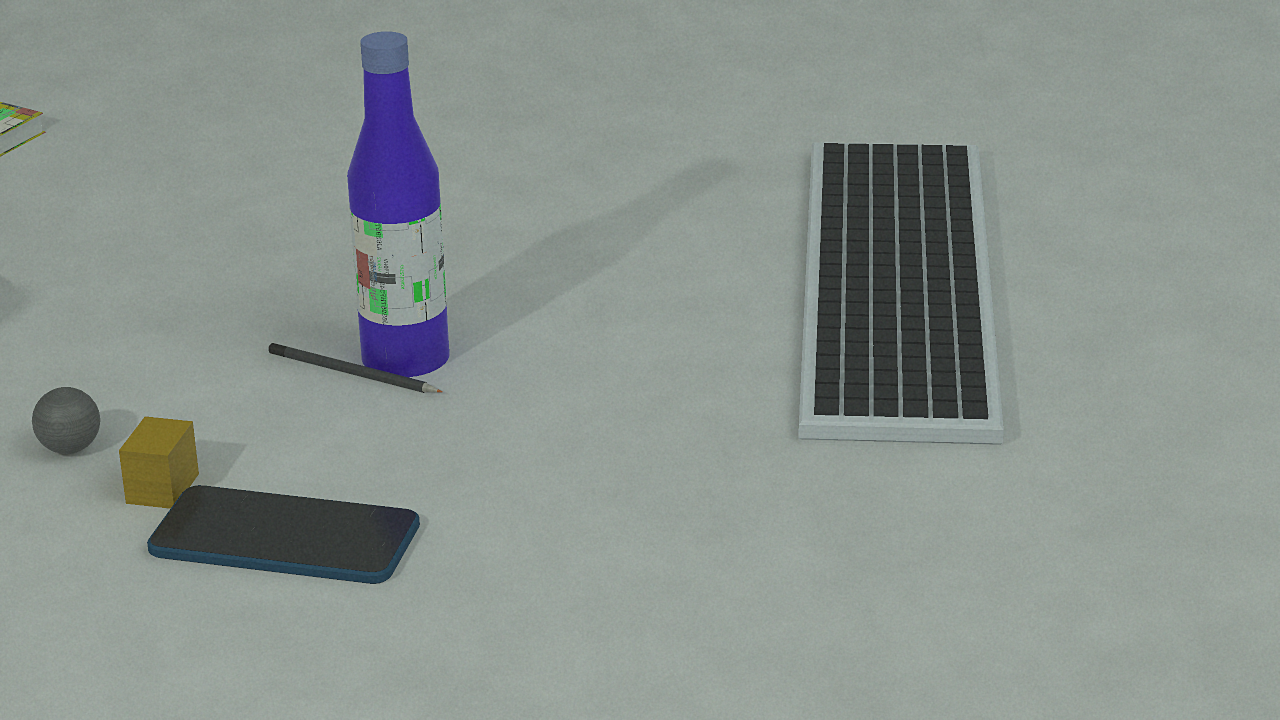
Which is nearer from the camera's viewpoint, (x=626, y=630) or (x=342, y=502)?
(x=626, y=630)

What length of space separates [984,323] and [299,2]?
852mm

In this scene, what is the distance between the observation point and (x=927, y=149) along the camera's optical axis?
2005 mm

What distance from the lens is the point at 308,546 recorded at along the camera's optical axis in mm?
1545

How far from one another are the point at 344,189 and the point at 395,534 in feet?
1.671

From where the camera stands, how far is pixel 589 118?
6.920 ft

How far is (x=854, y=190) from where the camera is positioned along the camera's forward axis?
1.943m

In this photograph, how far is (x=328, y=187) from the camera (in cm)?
200.2

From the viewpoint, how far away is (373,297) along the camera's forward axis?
1.714m

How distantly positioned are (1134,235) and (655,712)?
0.675 m

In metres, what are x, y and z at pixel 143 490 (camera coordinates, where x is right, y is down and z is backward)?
(-0.307, 0.081, -1.597)

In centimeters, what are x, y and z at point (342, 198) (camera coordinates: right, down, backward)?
(-22.8, -12.4, -198.4)

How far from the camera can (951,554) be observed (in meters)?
1.541

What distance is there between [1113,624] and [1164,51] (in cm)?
86.5

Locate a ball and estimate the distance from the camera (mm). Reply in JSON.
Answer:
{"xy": [66, 420], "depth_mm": 1633}

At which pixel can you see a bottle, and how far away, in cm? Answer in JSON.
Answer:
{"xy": [396, 222], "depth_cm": 168.2}

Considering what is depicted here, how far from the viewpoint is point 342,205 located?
1974mm

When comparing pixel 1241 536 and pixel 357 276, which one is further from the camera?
pixel 357 276

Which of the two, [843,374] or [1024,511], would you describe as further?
[843,374]
